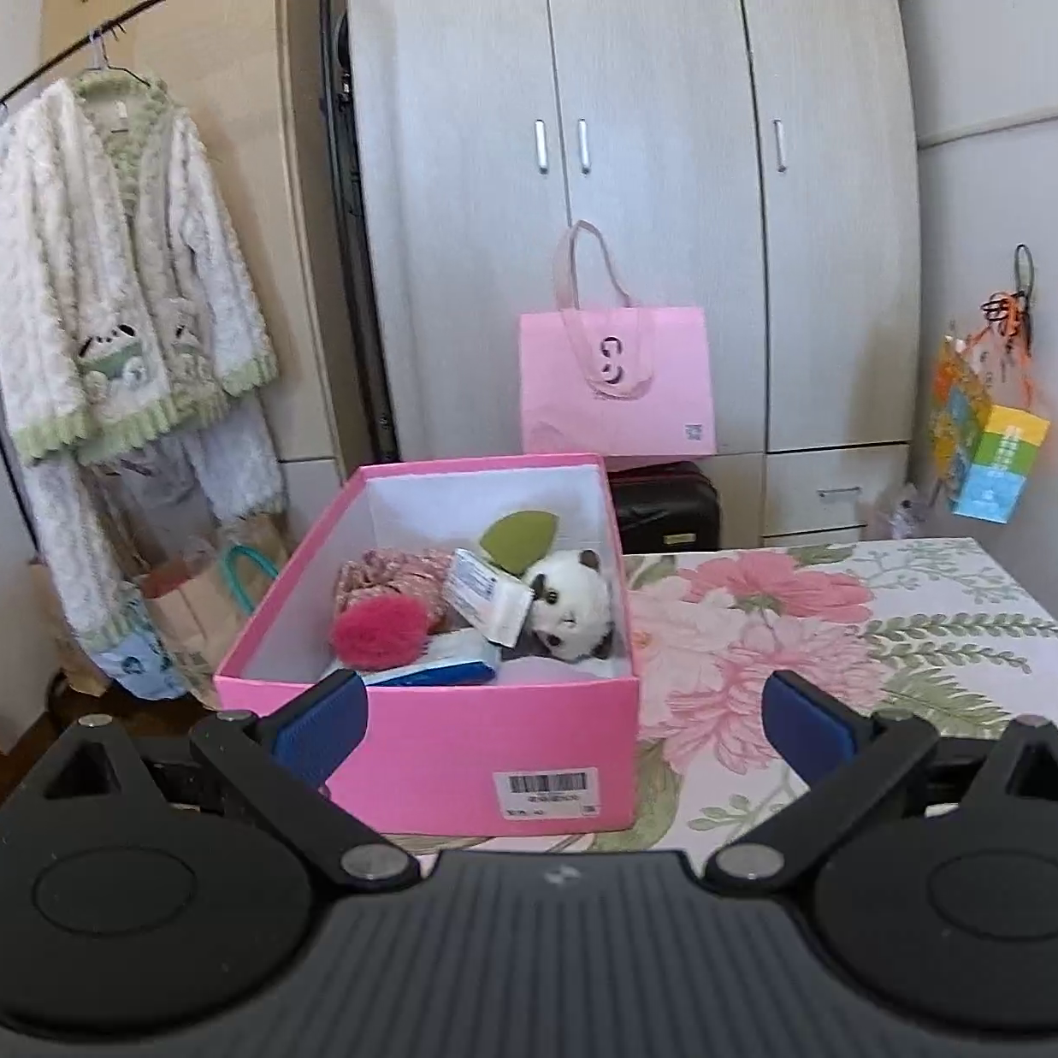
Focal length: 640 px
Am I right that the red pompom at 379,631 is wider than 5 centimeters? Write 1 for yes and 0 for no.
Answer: 1
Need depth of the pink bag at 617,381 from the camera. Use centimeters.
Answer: Roughly 101.8 centimeters.
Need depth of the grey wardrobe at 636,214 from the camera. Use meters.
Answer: About 1.004 meters.
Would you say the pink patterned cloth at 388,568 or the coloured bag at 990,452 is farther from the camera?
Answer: It would be the coloured bag.
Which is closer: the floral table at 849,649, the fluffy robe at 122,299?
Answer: The floral table, I think.
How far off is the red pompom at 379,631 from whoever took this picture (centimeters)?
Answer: 38.4 centimeters or so.
